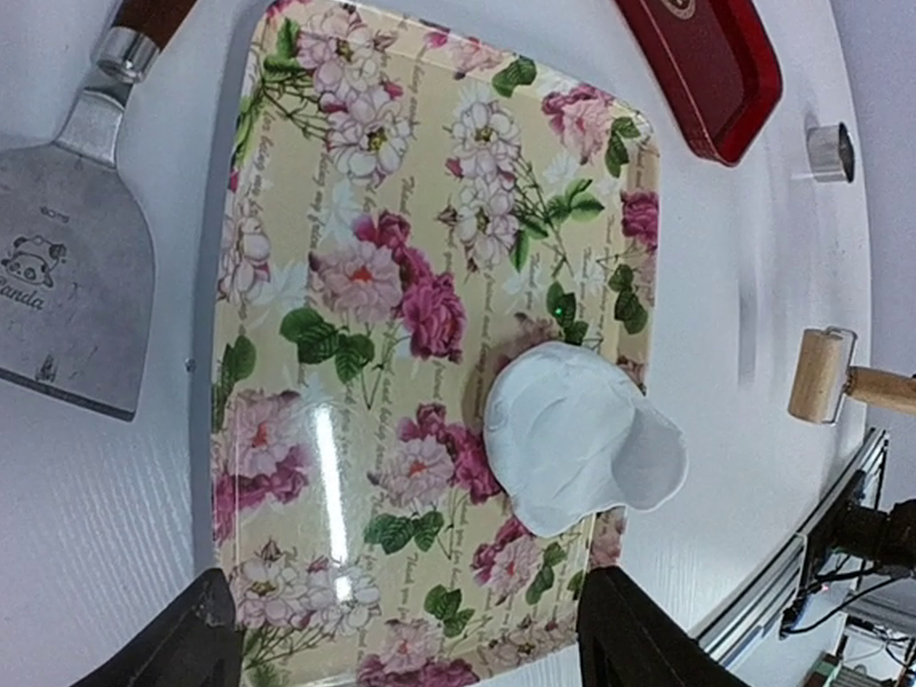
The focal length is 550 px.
If pixel size alone were used to judge real size, would that method overestimate or underestimate the metal scraper relative to the dough? overestimate
In which direction, right or left, would the metal scraper travel across the frame if it were brought toward the middle? right
If the camera faces along -z, as in OpenGL, which would have the smaller z coordinate, the metal scraper or the dough? the dough
To swap the dough and the metal scraper, which way should someone at the camera slide the dough, left or right? left
